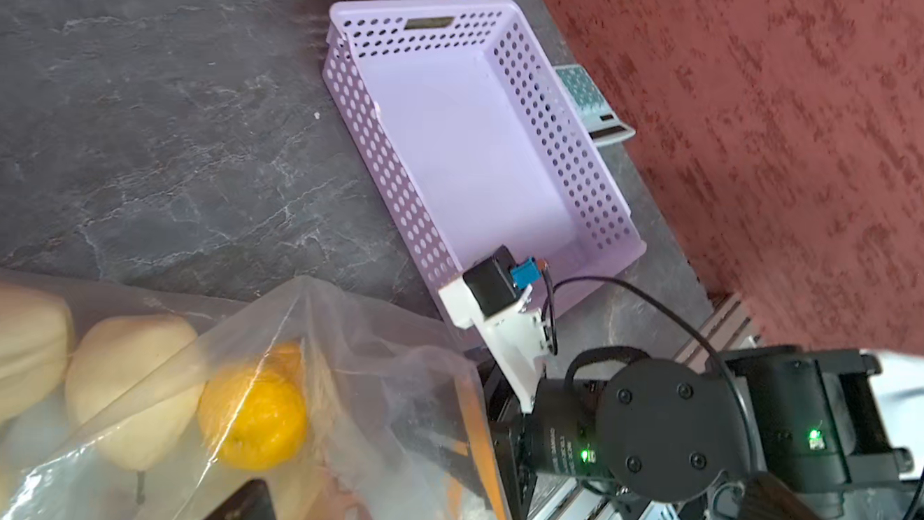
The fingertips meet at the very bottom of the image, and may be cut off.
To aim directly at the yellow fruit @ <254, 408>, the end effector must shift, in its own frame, down.
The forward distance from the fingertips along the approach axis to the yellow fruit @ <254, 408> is 17.1 cm.
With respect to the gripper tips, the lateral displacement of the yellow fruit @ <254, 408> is 17.1 cm left.
